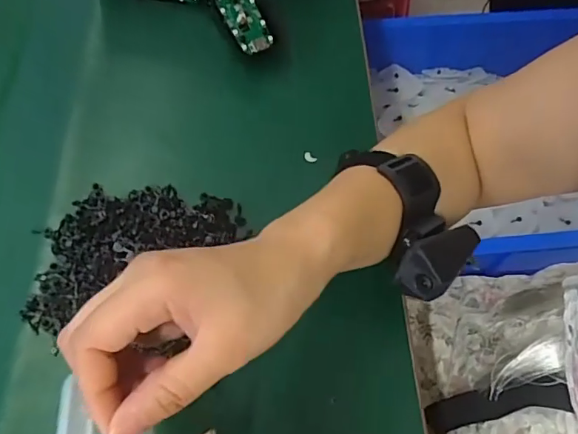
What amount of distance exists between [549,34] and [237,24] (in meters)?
0.544

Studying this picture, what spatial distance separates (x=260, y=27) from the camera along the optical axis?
431 mm

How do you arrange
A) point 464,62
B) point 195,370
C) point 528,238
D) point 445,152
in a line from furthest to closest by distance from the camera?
point 464,62 → point 528,238 → point 445,152 → point 195,370

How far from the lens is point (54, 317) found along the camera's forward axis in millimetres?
311

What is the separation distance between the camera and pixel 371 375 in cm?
31.4

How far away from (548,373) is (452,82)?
0.564 metres

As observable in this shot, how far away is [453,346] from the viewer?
42.1cm

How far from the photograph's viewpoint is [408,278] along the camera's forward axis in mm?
287

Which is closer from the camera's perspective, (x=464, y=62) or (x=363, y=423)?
(x=363, y=423)

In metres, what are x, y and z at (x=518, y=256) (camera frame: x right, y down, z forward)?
(0.253, 0.044, 0.542)

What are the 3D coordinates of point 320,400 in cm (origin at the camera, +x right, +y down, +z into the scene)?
(2.0, 11.3, 30.1)

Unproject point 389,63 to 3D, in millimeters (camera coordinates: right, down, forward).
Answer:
(154, -235, 766)

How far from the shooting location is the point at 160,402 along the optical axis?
204 mm

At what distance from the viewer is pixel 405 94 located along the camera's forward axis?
749mm

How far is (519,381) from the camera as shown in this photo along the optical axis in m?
0.320

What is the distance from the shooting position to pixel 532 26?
73.1cm

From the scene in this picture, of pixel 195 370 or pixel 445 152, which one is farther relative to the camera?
pixel 445 152

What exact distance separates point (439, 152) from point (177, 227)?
7.26 inches

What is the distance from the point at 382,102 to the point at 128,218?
49.9 centimetres

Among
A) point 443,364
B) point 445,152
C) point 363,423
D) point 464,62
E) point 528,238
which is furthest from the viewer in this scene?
point 464,62

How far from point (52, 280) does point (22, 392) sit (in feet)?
0.231

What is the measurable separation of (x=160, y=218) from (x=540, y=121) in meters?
0.251

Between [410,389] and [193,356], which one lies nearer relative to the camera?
[193,356]
